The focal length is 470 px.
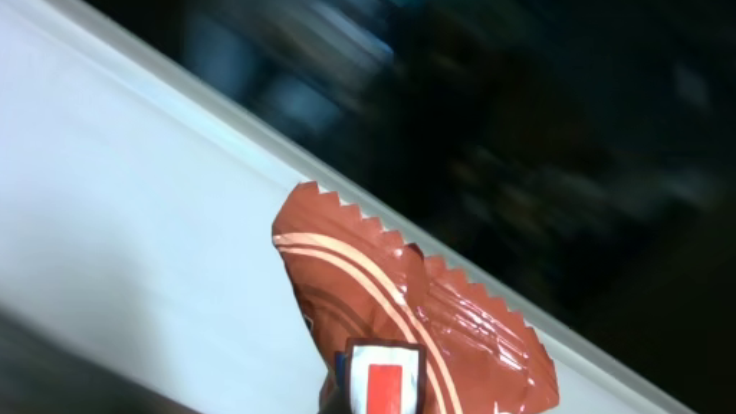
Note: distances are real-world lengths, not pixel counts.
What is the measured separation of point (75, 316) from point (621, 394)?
701mm

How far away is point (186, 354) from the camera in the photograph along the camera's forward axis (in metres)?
0.59

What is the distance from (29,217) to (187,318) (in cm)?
20.6

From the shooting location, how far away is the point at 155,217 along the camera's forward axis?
526 millimetres

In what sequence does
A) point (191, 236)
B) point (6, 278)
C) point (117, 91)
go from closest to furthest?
point (117, 91) < point (191, 236) < point (6, 278)

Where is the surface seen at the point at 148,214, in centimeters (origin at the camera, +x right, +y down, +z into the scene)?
(-24.2, 0.9, 52.6)

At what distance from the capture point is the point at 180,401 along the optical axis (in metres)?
0.62

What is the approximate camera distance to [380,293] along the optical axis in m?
0.08

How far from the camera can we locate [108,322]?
579 millimetres

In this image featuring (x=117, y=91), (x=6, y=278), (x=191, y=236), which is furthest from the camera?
(x=6, y=278)

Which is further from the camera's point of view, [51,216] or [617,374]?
[617,374]

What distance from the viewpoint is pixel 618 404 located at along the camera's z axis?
58.5 centimetres

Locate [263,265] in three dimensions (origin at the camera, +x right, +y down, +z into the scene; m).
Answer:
(-0.118, 0.066, 0.534)

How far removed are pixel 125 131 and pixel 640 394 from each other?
0.71m

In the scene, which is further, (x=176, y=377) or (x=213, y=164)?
(x=176, y=377)

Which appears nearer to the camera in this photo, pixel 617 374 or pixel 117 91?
pixel 117 91

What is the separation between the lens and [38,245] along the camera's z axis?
0.55m

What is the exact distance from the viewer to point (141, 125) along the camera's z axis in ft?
1.62

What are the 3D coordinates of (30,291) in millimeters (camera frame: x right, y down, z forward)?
(-406, 102, 574)

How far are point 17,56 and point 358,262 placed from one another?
54.3cm

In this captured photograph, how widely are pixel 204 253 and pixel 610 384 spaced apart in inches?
20.94

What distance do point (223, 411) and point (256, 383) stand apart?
0.240 feet

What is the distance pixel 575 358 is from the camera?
57.1 centimetres
